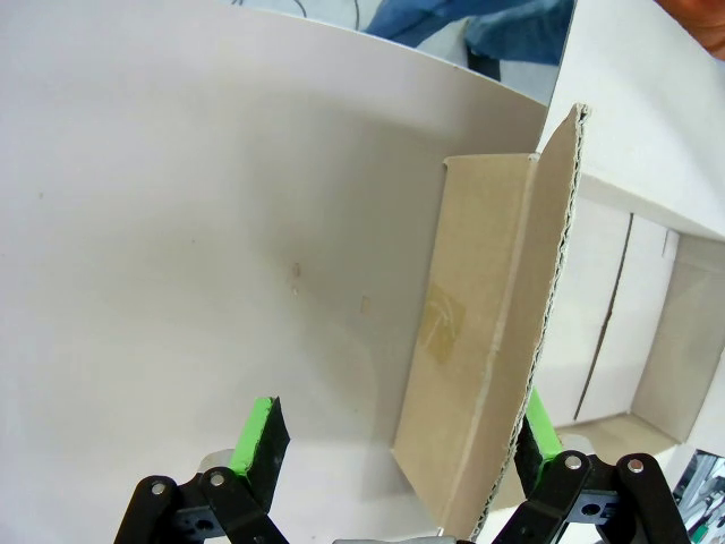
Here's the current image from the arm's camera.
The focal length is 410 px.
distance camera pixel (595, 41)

7.2 inches

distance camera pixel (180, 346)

10.7 inches

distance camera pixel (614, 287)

15.0 inches

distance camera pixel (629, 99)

8.0 inches

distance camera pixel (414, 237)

11.9 inches

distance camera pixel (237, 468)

4.0 inches

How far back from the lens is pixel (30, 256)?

8.7 inches

